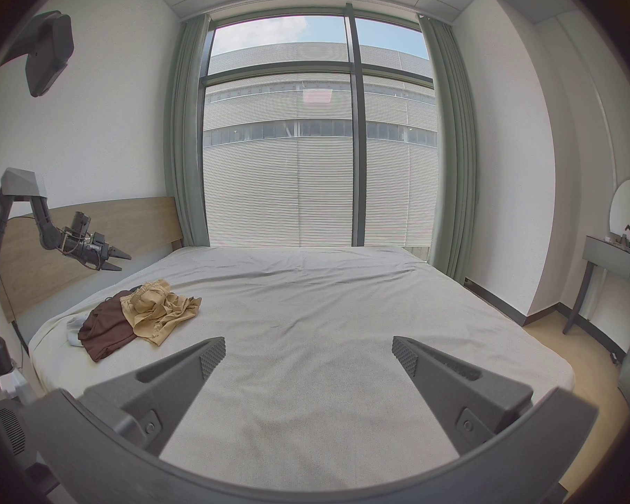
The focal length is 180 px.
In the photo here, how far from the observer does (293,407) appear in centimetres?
29.4

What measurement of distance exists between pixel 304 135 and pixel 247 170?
57.0cm

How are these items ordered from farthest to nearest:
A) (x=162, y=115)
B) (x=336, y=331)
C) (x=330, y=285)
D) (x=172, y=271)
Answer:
(x=162, y=115)
(x=172, y=271)
(x=330, y=285)
(x=336, y=331)

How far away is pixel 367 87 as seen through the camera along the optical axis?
46.15 inches

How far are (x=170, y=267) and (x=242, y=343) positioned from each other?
90.0 centimetres

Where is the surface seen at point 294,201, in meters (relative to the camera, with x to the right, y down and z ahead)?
(-0.173, -0.437, 1.510)

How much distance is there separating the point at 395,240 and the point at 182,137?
206.2 centimetres

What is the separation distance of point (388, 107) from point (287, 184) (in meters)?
1.110

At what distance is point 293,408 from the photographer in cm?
28.9

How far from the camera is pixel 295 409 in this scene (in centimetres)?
28.8

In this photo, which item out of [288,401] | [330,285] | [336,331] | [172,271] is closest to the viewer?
[288,401]

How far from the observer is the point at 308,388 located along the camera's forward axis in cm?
33.6

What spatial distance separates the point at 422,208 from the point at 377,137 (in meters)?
0.714

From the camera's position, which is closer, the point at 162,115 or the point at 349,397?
the point at 349,397

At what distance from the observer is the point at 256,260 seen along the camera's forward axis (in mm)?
1141

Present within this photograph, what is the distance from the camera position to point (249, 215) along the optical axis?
1.520 meters

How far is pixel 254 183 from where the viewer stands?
4.768ft

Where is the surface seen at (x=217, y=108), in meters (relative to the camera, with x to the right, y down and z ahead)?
(-0.899, -1.330, 1.256)

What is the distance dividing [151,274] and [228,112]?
1.479 metres

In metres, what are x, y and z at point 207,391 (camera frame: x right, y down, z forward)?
(-0.237, 0.315, 0.302)

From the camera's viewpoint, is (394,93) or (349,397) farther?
(394,93)

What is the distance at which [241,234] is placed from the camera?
155.6 centimetres

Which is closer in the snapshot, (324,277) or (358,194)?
(324,277)
